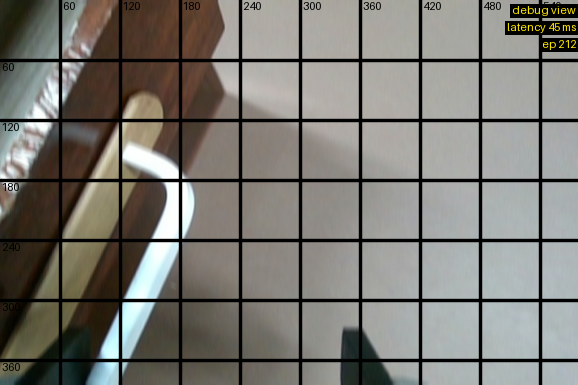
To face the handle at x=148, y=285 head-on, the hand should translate 2.1 cm to the left and 3.4 cm up.
